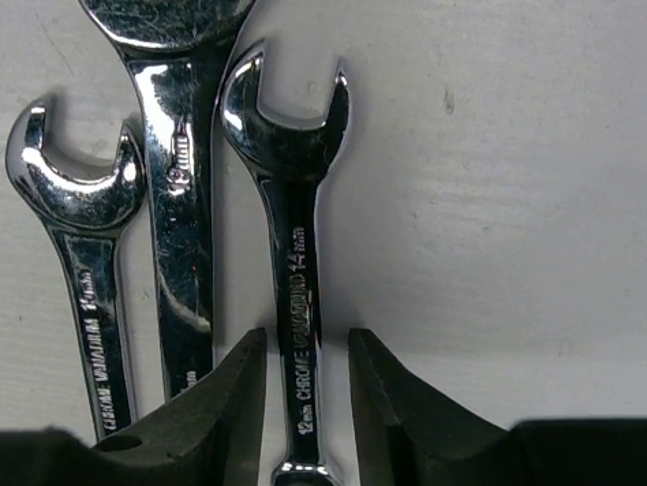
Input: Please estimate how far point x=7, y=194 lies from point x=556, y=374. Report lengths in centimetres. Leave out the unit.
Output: 15.7
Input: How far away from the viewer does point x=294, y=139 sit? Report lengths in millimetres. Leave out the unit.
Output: 119
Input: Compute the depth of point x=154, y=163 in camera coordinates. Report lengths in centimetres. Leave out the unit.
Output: 12.2
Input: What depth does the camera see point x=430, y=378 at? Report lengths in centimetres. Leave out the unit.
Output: 15.8
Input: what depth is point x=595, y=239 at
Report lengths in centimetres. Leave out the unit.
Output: 13.6
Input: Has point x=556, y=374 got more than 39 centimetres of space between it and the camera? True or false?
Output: False.
